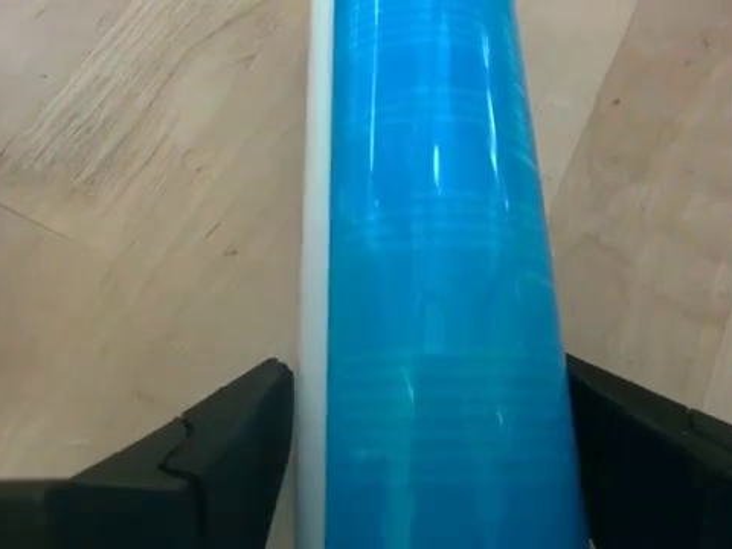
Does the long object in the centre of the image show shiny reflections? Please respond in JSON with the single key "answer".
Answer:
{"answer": "yes"}
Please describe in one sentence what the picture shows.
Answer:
The picture shows a long, glossy blue cylindrical object with a white strip along its left side, resting between two black gripper fingers above a light wooden surface.
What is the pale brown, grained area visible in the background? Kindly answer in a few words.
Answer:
A wooden surface
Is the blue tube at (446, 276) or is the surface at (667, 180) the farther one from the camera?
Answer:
The surface at (667, 180)
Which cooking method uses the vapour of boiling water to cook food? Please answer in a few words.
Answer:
Steaming
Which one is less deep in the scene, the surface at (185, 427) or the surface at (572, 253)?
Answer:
The surface at (185, 427)
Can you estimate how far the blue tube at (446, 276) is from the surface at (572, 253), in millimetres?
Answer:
57 mm
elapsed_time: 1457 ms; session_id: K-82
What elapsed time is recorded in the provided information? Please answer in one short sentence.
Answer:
The recorded elapsed time is 1457 ms.
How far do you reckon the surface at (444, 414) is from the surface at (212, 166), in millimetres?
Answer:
94 mm
